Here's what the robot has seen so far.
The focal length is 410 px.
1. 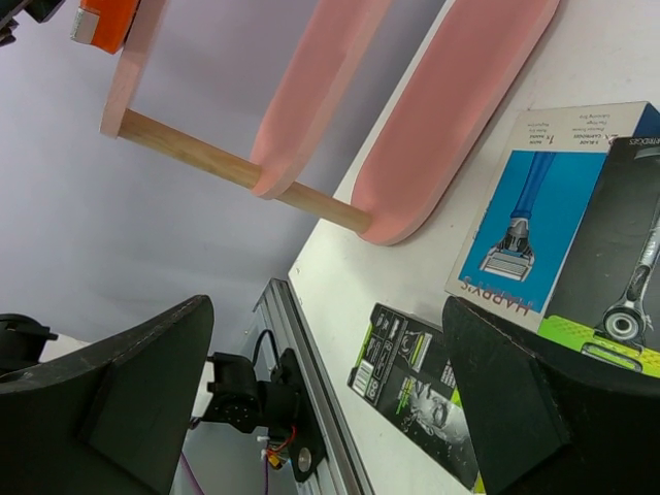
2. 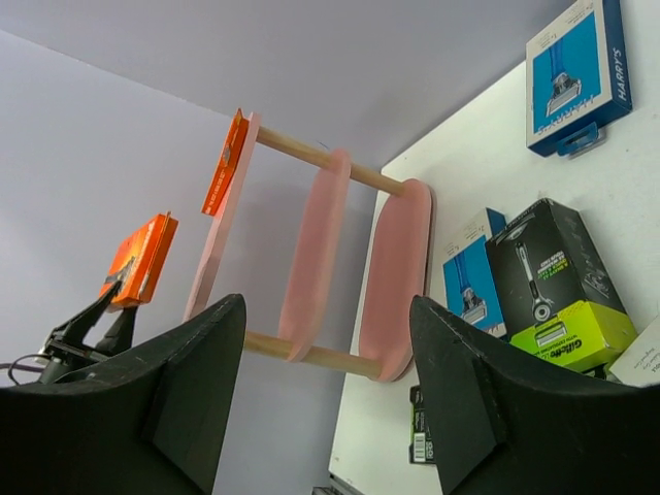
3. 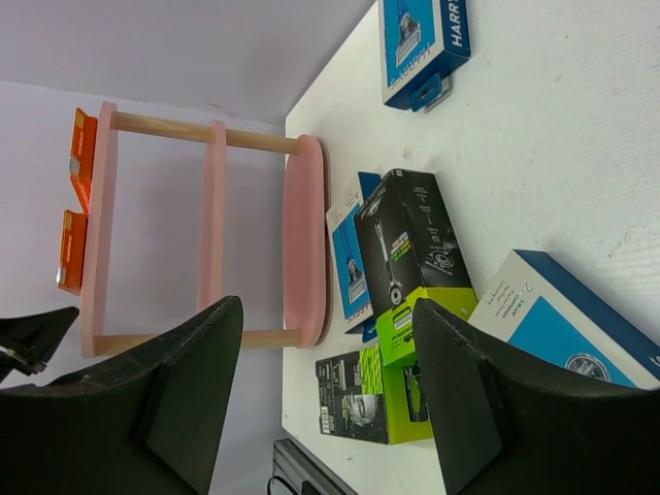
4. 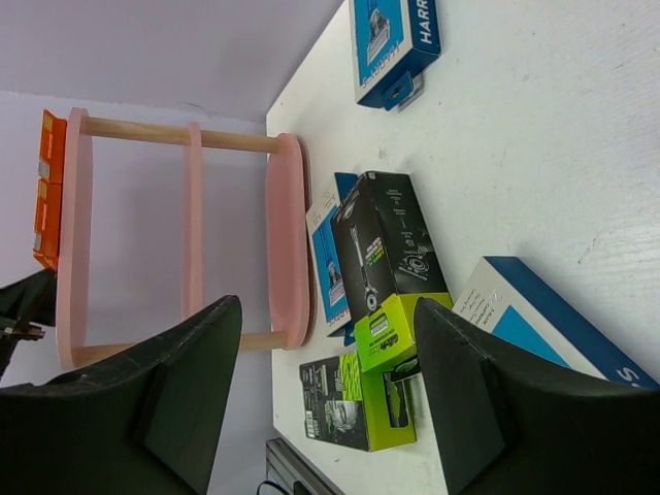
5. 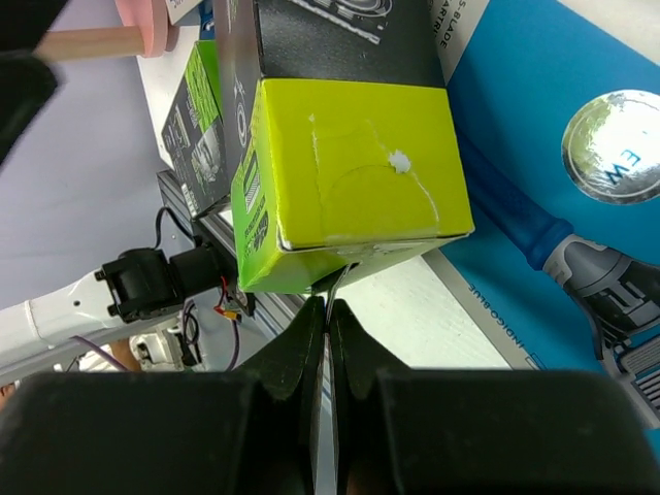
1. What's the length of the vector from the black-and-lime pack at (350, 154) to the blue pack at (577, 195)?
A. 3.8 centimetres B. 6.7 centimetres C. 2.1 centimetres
B
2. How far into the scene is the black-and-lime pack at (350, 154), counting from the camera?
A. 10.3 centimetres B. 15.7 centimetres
A
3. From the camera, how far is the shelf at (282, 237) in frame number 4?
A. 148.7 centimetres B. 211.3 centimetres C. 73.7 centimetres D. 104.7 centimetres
C
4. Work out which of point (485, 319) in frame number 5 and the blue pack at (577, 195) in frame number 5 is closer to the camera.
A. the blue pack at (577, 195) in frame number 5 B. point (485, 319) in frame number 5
A
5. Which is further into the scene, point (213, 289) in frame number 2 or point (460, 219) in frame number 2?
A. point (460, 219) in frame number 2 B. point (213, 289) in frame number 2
B
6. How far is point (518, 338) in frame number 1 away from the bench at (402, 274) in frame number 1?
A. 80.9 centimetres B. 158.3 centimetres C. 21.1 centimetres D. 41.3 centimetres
D
